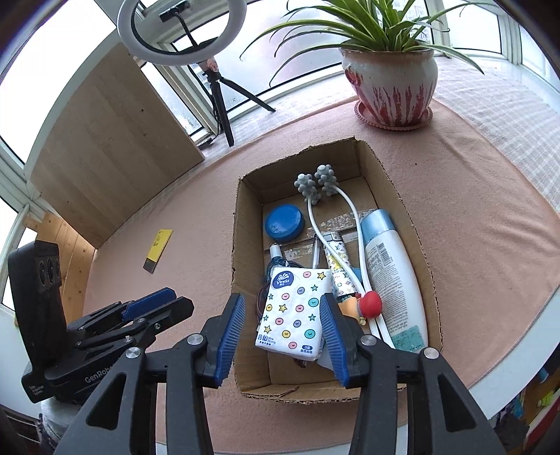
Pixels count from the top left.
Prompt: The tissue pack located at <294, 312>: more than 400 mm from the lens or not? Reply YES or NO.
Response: NO

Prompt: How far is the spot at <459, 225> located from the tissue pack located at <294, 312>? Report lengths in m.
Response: Around 0.218 m

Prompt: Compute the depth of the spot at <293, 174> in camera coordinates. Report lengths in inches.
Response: Around 10.9 in

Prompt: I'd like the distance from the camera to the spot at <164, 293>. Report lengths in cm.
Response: Around 17.1 cm

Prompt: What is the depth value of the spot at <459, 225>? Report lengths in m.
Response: Around 0.193 m

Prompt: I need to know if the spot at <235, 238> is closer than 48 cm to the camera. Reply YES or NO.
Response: YES

